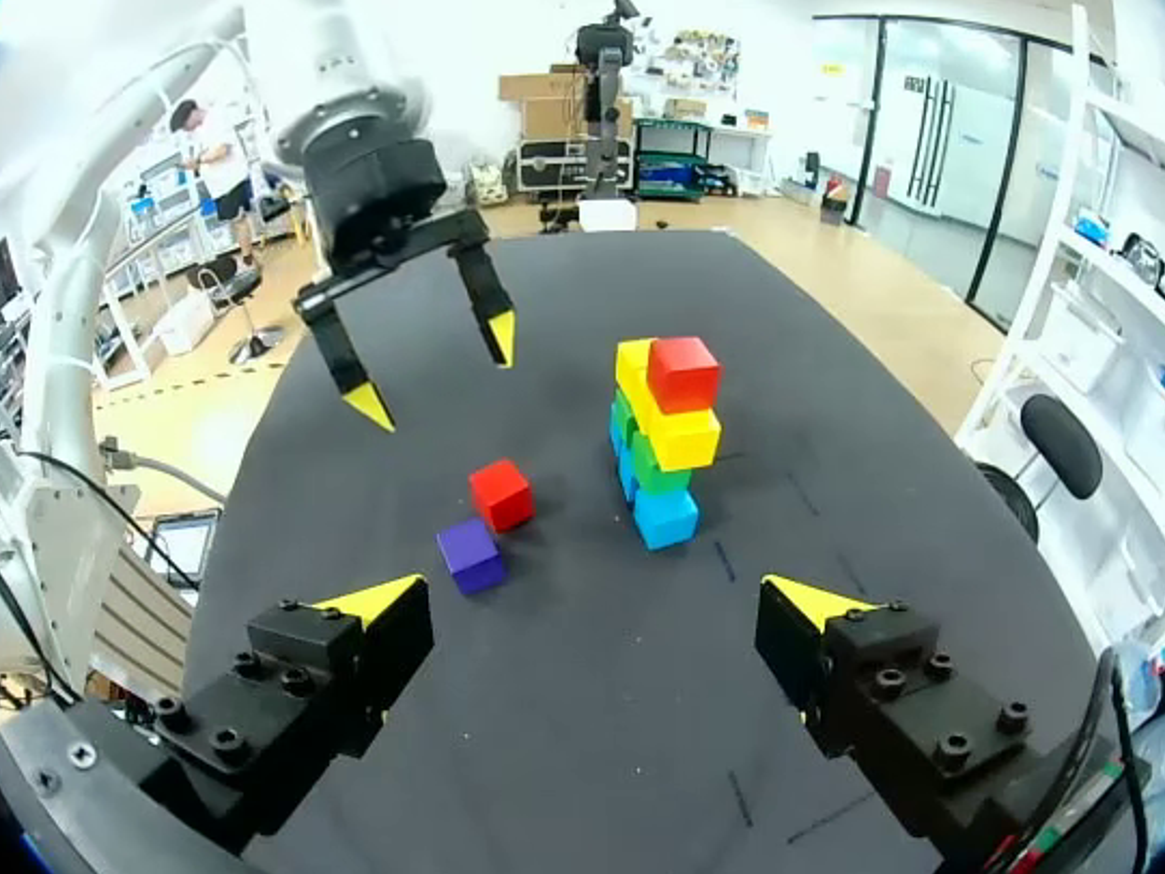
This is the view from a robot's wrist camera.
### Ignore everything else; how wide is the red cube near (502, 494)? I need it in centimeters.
3.5 centimeters

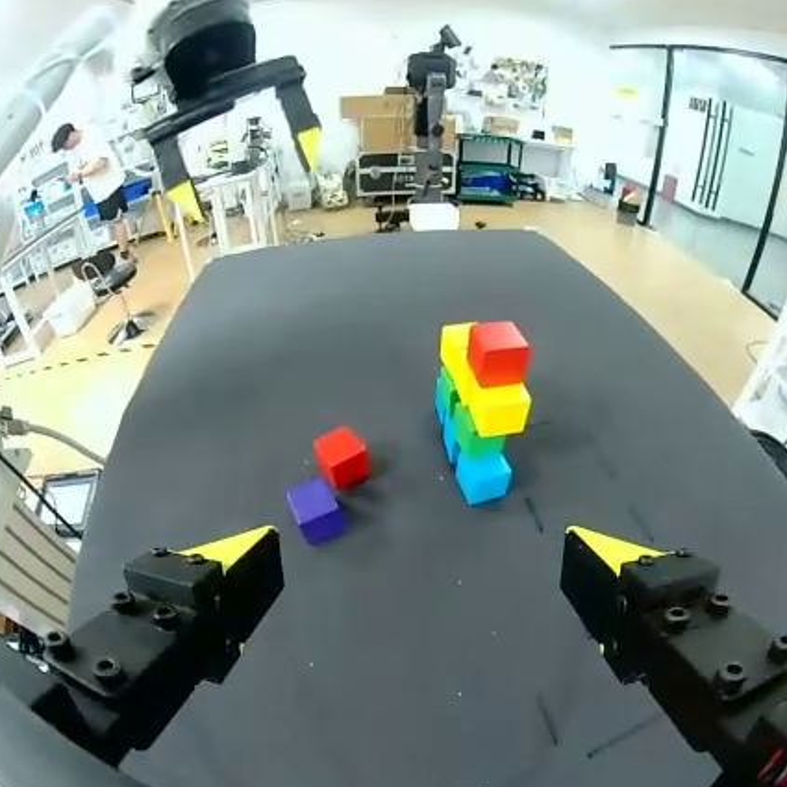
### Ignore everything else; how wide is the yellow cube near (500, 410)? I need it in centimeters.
3.6 centimeters

